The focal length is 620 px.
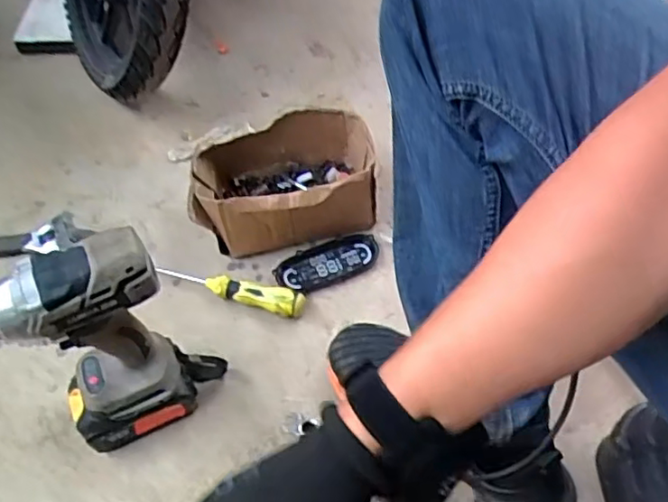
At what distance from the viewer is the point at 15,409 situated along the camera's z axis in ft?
2.156

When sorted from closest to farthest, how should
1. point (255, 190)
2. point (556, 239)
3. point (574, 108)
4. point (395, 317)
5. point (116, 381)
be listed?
point (556, 239) → point (574, 108) → point (116, 381) → point (395, 317) → point (255, 190)

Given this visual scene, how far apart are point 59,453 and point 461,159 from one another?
0.502 m

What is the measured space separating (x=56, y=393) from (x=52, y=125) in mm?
465

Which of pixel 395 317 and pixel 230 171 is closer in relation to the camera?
pixel 395 317

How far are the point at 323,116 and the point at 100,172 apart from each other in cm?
32.5

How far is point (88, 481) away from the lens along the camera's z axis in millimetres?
608

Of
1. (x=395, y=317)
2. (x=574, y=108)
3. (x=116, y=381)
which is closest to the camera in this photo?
(x=574, y=108)

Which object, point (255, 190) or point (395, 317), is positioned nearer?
point (395, 317)

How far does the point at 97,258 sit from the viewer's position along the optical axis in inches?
18.05

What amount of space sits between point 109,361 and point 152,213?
283mm

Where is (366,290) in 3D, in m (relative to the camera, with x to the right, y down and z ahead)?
(0.039, 0.046, 0.720)

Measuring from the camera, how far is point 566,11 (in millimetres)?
346

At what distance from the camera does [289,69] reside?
0.995 metres

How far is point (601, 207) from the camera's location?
28.5cm

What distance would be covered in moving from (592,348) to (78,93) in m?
0.902

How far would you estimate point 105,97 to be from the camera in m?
0.940

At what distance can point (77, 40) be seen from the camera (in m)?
0.947

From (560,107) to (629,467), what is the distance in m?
0.336

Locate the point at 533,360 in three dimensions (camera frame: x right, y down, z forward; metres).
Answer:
(0.099, 0.054, 0.303)

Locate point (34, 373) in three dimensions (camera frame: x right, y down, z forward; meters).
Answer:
(-0.334, 0.136, 0.686)

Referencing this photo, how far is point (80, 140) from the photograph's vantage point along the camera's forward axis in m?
0.906

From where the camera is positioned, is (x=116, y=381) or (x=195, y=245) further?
(x=195, y=245)
